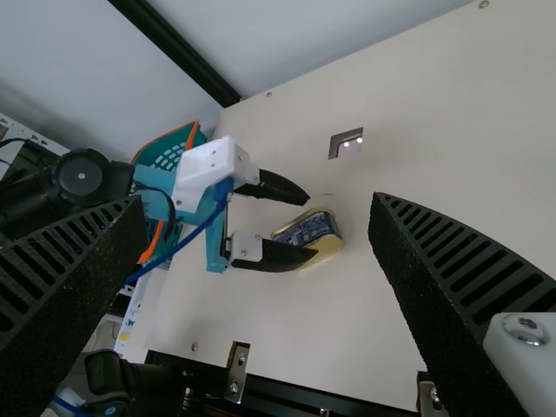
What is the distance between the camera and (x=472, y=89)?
1.557ft

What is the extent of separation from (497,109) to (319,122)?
0.293m

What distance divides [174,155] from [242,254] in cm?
72.5

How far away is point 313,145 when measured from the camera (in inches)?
24.65

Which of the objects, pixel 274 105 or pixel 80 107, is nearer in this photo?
pixel 274 105

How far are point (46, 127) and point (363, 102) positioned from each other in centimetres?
123.2

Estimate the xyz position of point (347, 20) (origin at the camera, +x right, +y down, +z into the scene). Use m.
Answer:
(0.135, -0.369, 0.666)

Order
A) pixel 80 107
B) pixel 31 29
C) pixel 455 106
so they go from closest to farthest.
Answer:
pixel 455 106
pixel 31 29
pixel 80 107

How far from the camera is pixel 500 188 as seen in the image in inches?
15.54

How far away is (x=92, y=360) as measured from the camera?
0.478 m

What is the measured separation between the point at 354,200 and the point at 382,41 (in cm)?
33.9

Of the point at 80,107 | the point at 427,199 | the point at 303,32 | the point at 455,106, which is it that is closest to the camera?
the point at 427,199

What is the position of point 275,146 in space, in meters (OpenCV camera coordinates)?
(-0.005, -0.125, 0.693)

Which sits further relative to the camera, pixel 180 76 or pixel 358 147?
pixel 180 76

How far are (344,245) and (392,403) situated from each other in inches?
8.02

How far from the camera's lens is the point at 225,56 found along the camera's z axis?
2.624 ft

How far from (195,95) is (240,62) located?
197 millimetres

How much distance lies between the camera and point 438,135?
0.477 m

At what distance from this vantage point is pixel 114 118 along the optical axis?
1.130 m

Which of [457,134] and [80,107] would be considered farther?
[80,107]

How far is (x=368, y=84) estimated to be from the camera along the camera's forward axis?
23.90 inches

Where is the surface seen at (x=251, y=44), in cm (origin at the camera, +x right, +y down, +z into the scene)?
(-6.0, -36.5, 75.9)

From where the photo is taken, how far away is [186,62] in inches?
31.23
